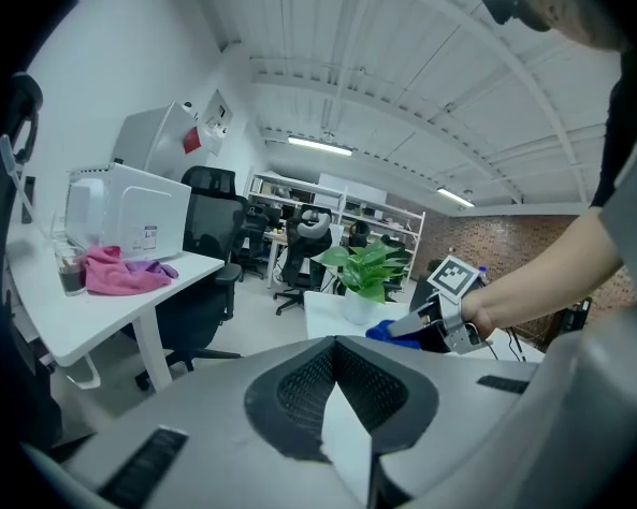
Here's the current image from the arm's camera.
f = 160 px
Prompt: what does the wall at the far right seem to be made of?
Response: brick

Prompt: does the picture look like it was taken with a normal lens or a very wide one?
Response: a very wide, fisheye-like one

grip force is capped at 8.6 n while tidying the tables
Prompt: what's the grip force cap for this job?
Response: 8.6 n

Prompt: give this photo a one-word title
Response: office

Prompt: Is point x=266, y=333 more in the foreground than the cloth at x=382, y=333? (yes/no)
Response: No.

